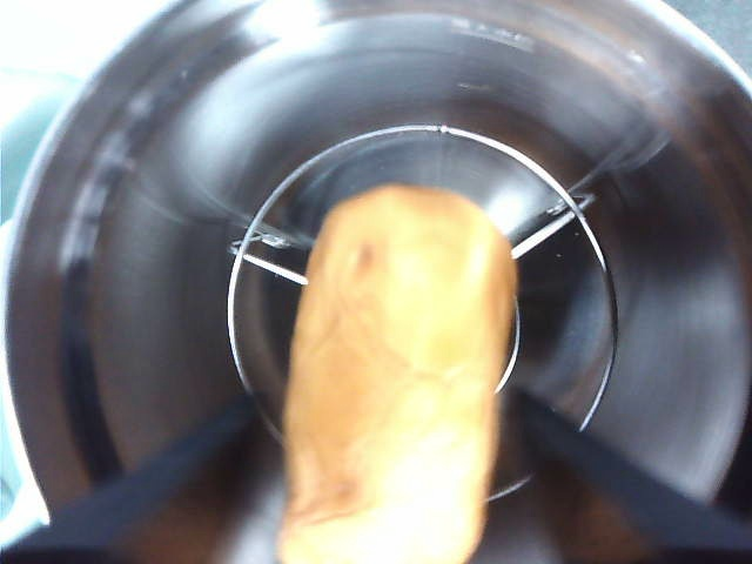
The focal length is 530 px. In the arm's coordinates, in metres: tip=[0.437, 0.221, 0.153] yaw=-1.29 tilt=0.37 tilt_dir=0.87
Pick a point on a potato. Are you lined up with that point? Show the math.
Potato: pixel (397, 389)
Going straight down, the gripper lands at: (389, 407)
Error right in the picture ≈ 0.006 m
Error up in the picture ≈ 0.012 m
Picture right, in the arm's axes = (cos(yaw), sin(yaw)) = (cos(-1.29), sin(-1.29)) = (0.277, -0.961)
Picture up, in the arm's axes = (-sin(yaw), cos(yaw)) = (0.961, 0.277)
Move = error right × picture right + error up × picture up = 0.006 × (0.277, -0.961) + 0.012 × (0.961, 0.277) = (0.013, -0.002) m
Target = tip + move = (0.437, 0.221) + (0.013, -0.002) = (0.450, 0.219) m
Length of the move = √(0.013² + (-0.002)²) = 0.013 m
Lined up (within 0.02 m)? 0.013 < 0.02, so yes
